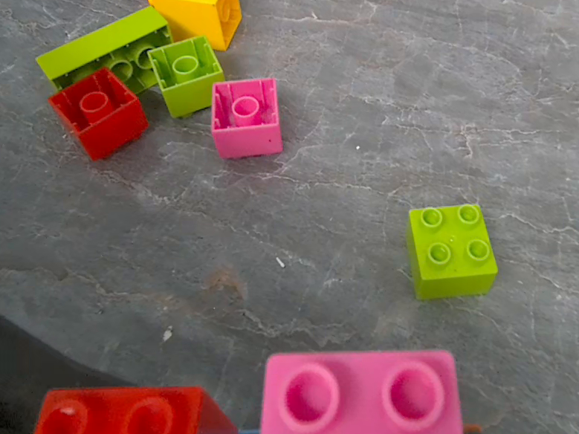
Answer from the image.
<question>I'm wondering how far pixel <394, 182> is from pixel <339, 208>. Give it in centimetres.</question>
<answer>3.1 centimetres</answer>
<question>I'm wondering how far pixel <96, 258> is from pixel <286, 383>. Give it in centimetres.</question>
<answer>18.0 centimetres</answer>
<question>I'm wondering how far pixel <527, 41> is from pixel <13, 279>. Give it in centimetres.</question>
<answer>29.9 centimetres</answer>
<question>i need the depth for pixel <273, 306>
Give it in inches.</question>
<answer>8.6 inches</answer>
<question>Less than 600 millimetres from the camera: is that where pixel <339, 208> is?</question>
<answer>Yes</answer>
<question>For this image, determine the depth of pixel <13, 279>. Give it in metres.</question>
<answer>0.238 metres</answer>
